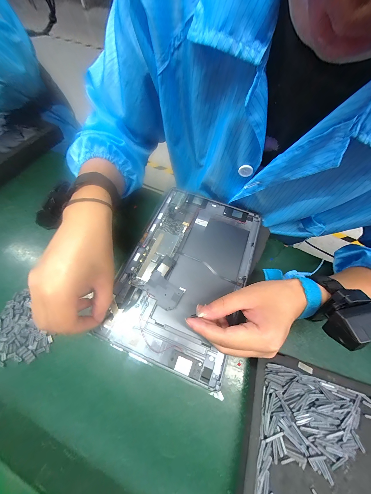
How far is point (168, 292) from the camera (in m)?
0.25
